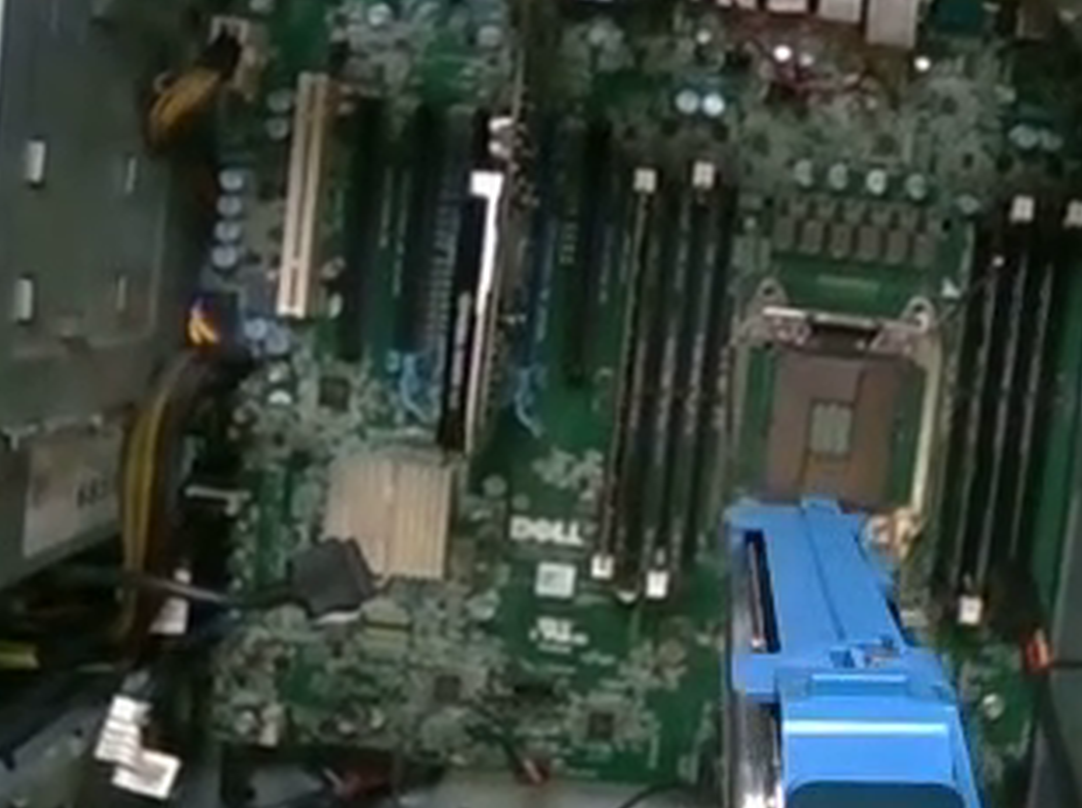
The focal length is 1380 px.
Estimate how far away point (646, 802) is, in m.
0.534
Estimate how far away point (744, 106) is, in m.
0.504
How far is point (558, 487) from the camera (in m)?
0.513
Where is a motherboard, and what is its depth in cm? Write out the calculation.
Position in the image: (572, 285)
Edge pixels: (660, 8), (660, 778)
Apparent span = 778 - 8 = 770 px
Real span ≈ 28.8 cm
Depth = focal length · real span / apparent span = 1380 · 28.8 / 770 = 51.6 cm
